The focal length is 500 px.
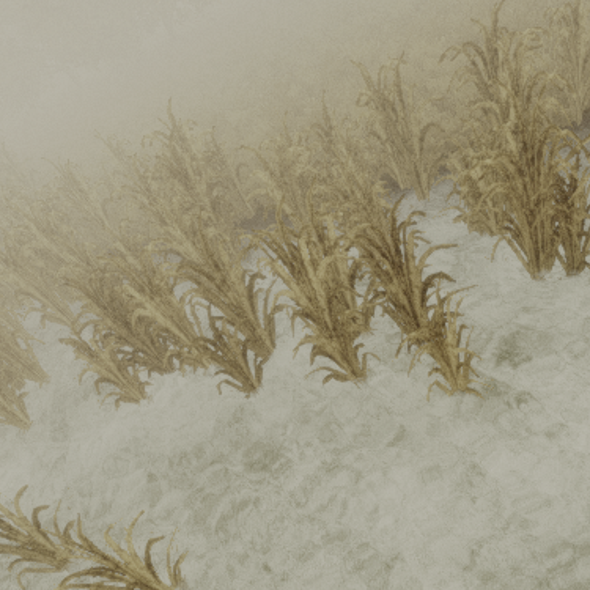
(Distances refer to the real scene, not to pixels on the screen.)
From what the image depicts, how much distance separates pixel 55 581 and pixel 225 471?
2012mm

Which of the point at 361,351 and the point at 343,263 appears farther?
the point at 361,351

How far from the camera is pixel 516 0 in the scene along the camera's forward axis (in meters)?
11.2

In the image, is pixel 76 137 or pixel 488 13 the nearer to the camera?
pixel 488 13

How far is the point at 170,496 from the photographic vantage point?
519 centimetres

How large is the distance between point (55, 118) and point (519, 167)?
2848 cm

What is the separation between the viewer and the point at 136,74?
29109mm

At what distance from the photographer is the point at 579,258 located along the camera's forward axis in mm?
4689

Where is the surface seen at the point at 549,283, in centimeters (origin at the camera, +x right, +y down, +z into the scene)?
(269, -10, 514)

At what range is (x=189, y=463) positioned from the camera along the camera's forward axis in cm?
543

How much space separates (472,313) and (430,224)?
189 cm

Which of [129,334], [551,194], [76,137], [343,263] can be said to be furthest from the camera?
[76,137]

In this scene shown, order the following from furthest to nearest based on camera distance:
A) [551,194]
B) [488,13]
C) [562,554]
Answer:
[488,13] → [551,194] → [562,554]

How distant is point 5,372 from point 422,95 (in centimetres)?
813

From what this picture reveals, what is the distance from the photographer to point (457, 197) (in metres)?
7.00

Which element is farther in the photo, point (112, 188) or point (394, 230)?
point (112, 188)

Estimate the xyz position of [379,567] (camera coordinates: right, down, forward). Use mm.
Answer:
(681, 2189, 3722)

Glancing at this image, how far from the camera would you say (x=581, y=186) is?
13.1 feet

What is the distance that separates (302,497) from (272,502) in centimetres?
31

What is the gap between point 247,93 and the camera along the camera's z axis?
14055 mm

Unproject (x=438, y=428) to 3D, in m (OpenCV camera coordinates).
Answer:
(1.34, 1.25, 4.45)

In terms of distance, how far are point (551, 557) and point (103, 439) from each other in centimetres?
527
